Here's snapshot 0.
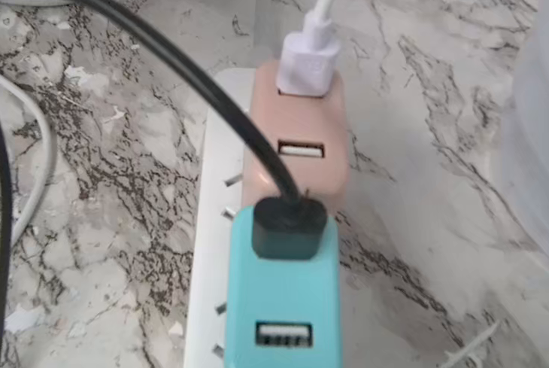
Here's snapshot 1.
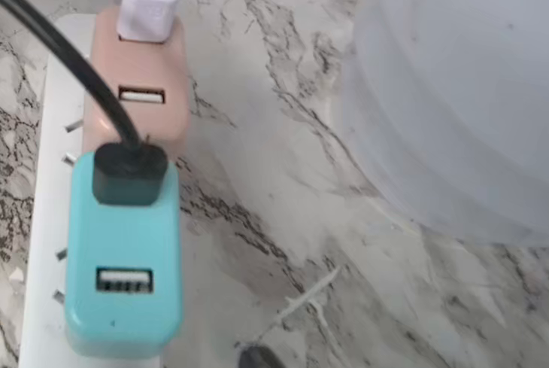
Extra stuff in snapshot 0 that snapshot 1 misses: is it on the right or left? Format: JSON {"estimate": "left"}
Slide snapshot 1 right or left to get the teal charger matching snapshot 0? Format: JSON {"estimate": "right"}
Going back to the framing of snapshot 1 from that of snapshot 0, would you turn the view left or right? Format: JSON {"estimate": "right"}
